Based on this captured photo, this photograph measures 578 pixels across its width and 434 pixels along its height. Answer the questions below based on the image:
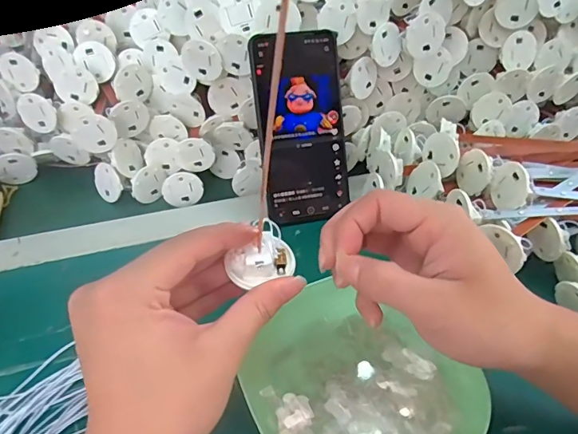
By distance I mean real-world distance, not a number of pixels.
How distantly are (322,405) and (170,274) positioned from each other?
0.488 feet

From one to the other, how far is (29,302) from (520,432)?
0.359m

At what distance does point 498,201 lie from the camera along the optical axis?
0.374 m

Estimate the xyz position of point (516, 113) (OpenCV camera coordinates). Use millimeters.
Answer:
(232, -105, 463)

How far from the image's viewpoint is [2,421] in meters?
0.280

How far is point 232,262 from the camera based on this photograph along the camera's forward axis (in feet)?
0.824

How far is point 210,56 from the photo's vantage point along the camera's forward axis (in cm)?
39.8

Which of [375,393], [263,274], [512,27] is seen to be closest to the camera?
[263,274]

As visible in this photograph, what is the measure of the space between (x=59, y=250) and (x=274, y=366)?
214mm

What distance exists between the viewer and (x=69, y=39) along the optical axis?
44.9 centimetres

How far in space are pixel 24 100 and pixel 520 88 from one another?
0.477 m

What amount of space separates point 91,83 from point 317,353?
32.9 cm

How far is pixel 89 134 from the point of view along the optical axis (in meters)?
0.405

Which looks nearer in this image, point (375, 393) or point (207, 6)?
point (375, 393)

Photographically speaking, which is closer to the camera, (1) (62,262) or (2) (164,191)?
(1) (62,262)

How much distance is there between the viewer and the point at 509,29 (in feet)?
1.433

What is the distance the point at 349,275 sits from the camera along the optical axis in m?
0.232

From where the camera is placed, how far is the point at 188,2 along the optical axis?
0.418m

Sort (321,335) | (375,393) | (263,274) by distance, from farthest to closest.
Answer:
(321,335)
(375,393)
(263,274)

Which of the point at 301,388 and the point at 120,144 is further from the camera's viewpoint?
the point at 120,144

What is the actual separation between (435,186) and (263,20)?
0.202m

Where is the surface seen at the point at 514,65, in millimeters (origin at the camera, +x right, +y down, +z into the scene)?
(221, -148, 445)

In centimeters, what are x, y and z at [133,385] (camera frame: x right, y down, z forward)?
(-6.6, 7.2, 19.2)
